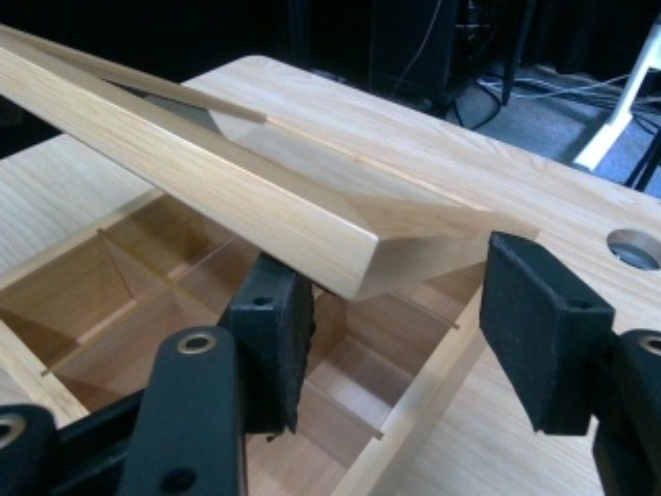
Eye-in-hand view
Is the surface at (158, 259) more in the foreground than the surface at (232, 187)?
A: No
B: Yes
A
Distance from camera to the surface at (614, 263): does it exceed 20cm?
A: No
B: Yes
B
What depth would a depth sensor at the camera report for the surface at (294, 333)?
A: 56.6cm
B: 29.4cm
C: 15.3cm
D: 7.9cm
D
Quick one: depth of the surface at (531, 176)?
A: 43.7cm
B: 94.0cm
A
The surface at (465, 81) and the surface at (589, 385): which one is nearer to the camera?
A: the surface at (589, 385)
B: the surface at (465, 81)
A
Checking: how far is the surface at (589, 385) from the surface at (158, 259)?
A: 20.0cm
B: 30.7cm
B
